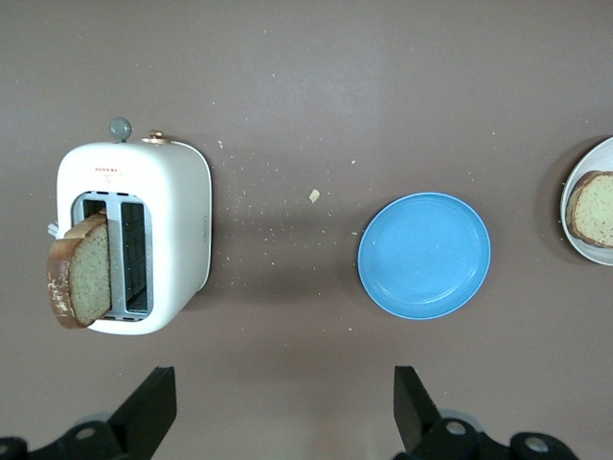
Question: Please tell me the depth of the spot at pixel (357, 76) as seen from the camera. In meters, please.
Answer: It's about 0.515 meters away.

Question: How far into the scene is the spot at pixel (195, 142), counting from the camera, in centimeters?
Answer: Roughly 53.7 centimeters from the viewpoint.

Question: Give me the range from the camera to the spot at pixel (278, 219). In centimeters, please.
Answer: Depth: 56.3 centimeters.

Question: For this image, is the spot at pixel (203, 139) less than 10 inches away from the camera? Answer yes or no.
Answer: No.

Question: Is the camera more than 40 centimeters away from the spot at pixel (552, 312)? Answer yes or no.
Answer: Yes.

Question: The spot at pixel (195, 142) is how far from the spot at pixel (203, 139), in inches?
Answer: I get 0.5 inches.

